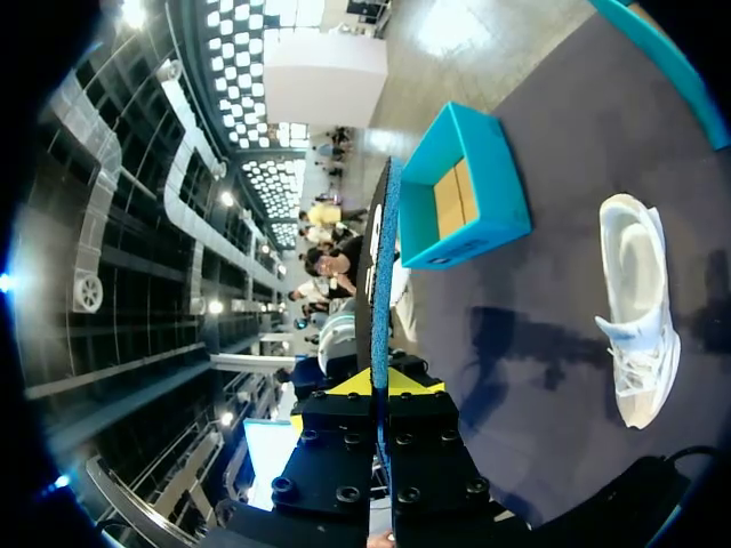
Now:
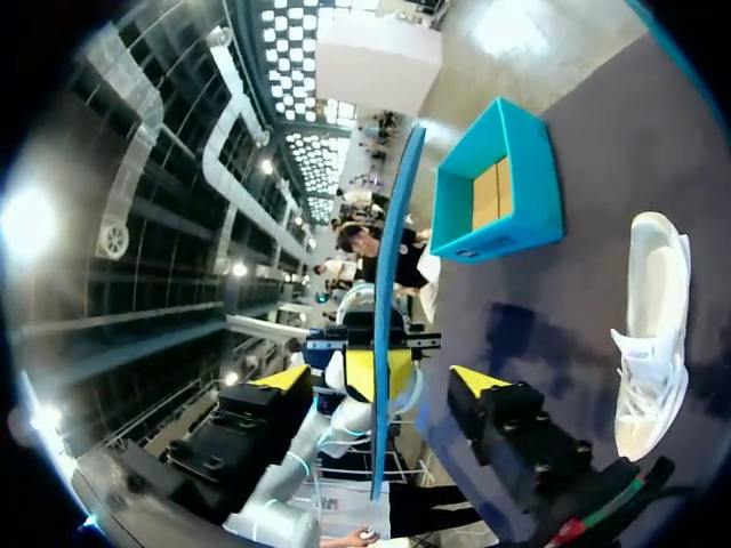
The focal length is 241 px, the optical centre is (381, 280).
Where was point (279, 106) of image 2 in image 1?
[232, 136]
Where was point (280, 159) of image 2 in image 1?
[239, 189]
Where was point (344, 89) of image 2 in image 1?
[294, 110]
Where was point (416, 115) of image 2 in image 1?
[367, 127]
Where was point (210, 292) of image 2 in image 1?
[190, 334]
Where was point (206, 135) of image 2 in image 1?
[164, 174]
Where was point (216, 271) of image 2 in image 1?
[192, 311]
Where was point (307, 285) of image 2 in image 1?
[285, 313]
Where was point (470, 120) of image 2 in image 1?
[421, 125]
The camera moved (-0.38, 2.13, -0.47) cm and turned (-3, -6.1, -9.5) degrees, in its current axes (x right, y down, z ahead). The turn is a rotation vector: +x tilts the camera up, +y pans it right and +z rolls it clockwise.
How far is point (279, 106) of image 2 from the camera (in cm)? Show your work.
Match in image 1: (232, 136)
Lens distortion: too large to triangulate
Depth ≈ 532.2 cm
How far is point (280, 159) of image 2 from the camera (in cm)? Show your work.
Match in image 1: (239, 189)
Lens distortion: too large to triangulate
Depth ≈ 670.5 cm
